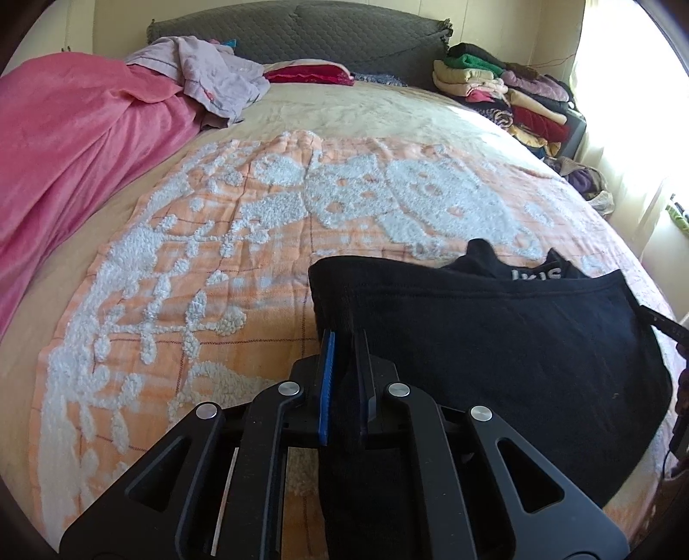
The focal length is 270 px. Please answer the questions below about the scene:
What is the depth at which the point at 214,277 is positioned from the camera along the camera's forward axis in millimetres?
186

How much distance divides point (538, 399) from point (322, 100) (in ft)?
2.95

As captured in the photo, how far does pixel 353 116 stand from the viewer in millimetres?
580

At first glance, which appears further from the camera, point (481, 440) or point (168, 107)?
point (168, 107)

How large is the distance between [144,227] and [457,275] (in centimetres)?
29.7

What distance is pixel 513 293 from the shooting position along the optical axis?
0.592ft

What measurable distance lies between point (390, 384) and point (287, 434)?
3.6 cm

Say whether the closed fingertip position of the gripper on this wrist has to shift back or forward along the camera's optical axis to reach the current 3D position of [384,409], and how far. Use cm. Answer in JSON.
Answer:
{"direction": "back", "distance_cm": 5.9}

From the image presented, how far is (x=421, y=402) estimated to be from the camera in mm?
69

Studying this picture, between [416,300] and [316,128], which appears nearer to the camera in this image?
[416,300]

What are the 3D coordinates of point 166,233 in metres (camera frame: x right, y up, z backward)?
(-0.175, 0.040, -0.217)

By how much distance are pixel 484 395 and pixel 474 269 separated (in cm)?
10.2

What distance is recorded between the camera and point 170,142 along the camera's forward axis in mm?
371

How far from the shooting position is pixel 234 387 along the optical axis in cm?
13.3

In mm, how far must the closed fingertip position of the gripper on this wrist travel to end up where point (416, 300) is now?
53

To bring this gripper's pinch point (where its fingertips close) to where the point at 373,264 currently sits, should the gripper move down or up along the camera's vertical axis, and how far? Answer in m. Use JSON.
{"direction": "up", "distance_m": 0.040}

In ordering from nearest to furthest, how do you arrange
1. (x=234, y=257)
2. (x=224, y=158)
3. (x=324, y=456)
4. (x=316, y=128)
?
1. (x=324, y=456)
2. (x=234, y=257)
3. (x=224, y=158)
4. (x=316, y=128)

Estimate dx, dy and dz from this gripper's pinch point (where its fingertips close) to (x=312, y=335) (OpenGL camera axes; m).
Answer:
(-0.020, -0.004, -0.033)

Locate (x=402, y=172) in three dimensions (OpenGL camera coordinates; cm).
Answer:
(8.2, 14.3, -34.8)

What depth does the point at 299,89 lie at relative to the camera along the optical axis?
2.849ft

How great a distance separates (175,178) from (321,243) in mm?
250

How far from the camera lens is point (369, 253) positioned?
215 mm

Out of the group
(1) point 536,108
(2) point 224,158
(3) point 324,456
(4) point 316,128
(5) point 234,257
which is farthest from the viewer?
(1) point 536,108

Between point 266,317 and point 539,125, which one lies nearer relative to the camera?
point 266,317

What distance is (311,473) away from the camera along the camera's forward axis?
10.8cm

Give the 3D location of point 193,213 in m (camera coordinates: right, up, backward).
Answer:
(-0.157, 0.064, -0.239)

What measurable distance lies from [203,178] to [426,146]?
0.40 m
